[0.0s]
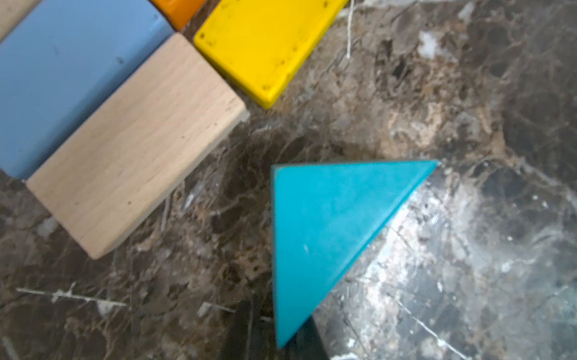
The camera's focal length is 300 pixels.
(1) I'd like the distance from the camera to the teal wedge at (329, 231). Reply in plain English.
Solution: 0.074 m.
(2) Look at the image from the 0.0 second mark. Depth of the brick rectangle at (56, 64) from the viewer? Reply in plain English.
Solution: Roughly 0.078 m from the viewpoint.
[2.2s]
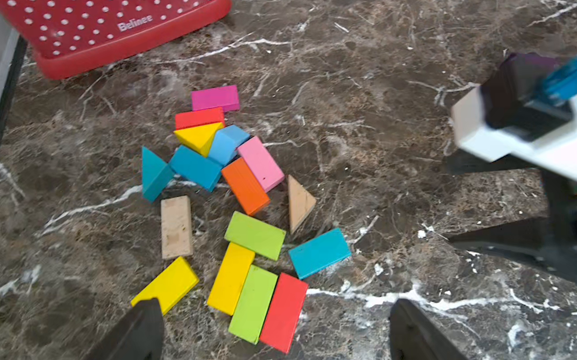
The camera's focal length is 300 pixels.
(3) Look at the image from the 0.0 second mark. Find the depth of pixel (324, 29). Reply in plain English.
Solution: Pixel (324, 29) sits about 0.089 m away.
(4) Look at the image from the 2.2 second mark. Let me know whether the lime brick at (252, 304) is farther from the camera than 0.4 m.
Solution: No
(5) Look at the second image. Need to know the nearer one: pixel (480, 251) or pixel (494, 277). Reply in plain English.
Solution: Pixel (480, 251) is nearer.
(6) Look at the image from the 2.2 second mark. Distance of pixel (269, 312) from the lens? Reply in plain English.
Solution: 0.302 m from the camera.
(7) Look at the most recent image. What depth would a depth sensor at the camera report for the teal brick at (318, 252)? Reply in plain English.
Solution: I'd estimate 0.321 m.
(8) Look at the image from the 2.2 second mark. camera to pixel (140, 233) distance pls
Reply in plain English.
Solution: Estimated at 0.333 m.
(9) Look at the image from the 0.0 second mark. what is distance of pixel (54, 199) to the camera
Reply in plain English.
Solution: 0.081 m.
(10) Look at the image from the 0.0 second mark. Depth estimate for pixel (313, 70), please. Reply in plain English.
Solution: Approximately 0.100 m.
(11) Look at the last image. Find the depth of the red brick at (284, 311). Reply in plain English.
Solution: Estimated at 0.302 m.
